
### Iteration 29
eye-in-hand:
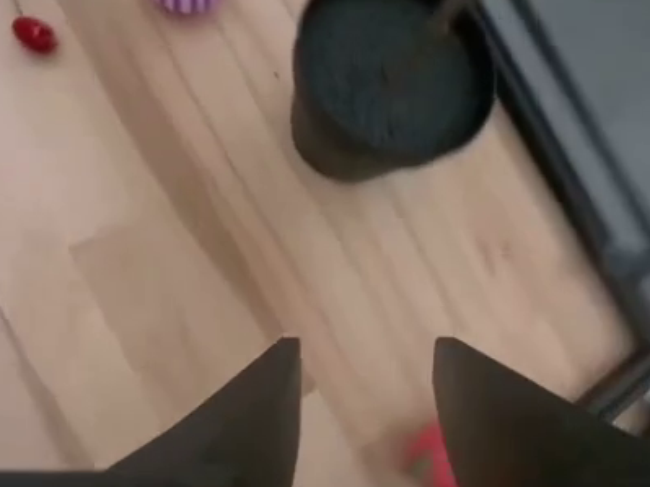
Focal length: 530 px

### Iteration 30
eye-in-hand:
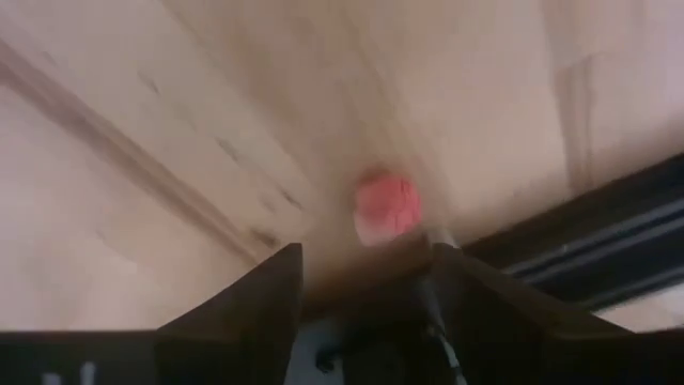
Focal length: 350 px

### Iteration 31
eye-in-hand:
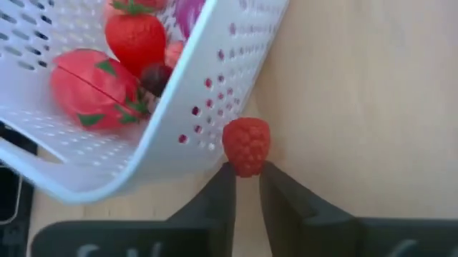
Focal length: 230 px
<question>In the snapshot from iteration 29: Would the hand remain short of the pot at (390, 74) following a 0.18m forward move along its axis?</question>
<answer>Yes</answer>
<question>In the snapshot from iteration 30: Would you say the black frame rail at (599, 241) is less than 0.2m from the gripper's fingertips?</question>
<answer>Yes</answer>
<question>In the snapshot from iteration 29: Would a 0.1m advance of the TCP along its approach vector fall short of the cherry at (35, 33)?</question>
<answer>Yes</answer>
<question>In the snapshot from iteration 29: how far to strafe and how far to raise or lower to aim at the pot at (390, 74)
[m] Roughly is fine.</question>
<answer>Slide 0.03m to the right and 0.05m up.</answer>
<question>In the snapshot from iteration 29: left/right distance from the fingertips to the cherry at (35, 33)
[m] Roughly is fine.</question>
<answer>Approximately 0.19m to the left.</answer>
